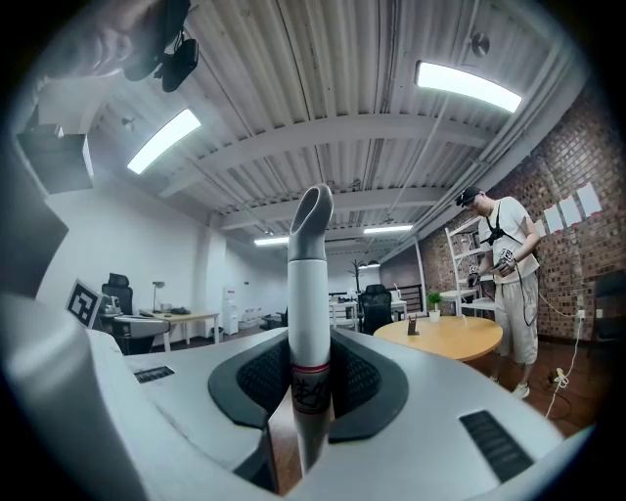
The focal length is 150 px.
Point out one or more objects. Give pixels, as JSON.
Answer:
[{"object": "white broom handle", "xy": [305, 293]}]

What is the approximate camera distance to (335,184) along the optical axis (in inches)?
120.28

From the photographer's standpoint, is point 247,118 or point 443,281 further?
point 443,281

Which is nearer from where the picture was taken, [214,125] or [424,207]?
[214,125]

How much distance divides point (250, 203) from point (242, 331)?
12.995ft

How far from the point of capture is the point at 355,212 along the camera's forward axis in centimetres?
434.4

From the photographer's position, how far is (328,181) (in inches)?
116.56

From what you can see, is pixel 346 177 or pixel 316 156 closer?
pixel 316 156

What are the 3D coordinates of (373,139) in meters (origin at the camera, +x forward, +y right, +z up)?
(1.920, 1.013, 1.763)

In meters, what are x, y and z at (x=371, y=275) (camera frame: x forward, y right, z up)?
(6.987, 3.076, -1.278)

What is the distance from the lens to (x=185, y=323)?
265.5cm

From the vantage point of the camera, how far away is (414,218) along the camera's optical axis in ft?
14.838

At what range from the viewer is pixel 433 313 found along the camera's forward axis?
122.7 cm

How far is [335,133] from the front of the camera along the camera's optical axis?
5.083ft

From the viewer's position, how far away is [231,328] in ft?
12.410

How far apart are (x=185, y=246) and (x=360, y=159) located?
4396 millimetres

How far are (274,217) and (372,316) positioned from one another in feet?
10.200

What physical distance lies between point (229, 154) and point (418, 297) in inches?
278.21
